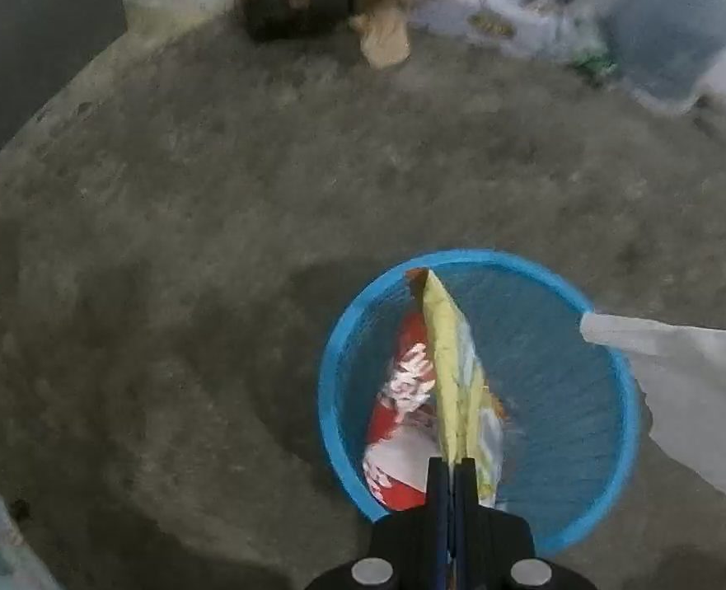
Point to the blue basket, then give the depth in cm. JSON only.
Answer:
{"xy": [492, 259], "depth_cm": 41.6}

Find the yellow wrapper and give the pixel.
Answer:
[451,362]

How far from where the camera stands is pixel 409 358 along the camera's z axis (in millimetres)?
358

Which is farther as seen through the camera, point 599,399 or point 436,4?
point 436,4

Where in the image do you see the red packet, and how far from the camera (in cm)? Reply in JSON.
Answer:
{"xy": [401, 419], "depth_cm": 34.6}

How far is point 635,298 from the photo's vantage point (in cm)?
66.2

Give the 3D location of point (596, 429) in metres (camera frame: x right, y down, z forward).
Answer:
(0.193, 0.111, 0.380)

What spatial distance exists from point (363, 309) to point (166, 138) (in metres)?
0.542

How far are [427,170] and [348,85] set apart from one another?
226mm

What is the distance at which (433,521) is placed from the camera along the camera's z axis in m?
0.091

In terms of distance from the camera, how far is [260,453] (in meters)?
0.541

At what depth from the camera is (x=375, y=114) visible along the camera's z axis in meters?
0.782

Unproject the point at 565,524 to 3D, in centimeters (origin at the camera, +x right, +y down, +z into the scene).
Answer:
(14.8, 17.2, 33.0)

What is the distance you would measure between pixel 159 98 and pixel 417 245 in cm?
52.4

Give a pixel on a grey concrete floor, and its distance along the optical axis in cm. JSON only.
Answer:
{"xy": [187, 222], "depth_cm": 67.1}

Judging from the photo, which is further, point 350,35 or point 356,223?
point 350,35

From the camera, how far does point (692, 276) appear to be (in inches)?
27.29

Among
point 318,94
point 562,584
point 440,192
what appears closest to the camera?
point 562,584

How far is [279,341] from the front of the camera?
601 mm

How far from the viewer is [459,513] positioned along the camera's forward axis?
9.4cm

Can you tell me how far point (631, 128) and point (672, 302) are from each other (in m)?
0.381
